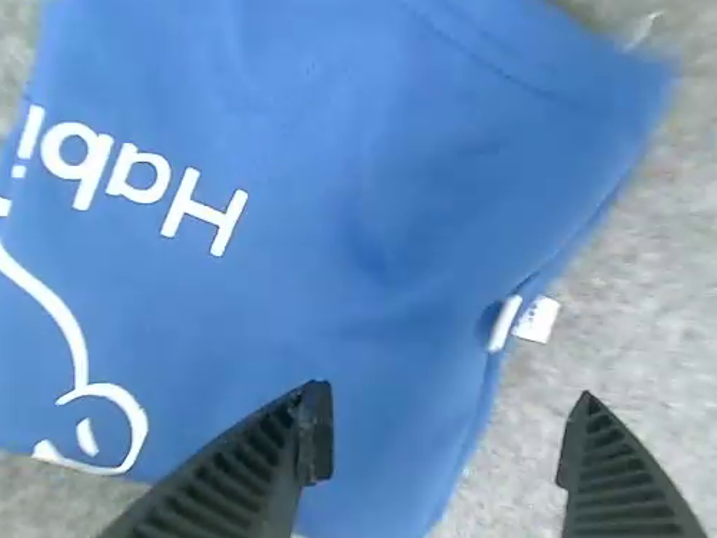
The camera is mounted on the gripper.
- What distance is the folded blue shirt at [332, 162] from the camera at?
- I'd say 17.6 centimeters.
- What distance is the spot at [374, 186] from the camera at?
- I'd say 17.9 centimeters.
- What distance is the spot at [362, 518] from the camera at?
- I'd say 18.9 centimeters.
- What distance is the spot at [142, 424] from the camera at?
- I'd say 17.5 centimeters.
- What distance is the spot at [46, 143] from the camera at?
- I'd say 16.3 centimeters.
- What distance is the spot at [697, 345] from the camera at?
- I'd say 24.0 centimeters.
